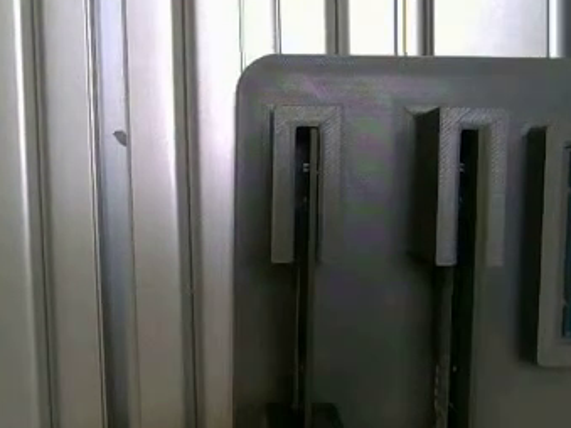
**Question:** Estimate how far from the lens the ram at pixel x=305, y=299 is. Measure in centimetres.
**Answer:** 15.8 centimetres

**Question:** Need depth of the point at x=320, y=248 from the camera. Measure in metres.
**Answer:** 0.147 metres

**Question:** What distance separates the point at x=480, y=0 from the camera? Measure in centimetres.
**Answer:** 17.5 centimetres

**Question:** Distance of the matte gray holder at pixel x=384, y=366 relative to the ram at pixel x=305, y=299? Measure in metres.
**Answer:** 0.030 metres

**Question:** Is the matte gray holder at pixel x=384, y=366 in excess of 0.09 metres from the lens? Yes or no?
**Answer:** yes

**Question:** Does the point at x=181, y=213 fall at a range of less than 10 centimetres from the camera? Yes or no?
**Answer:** no

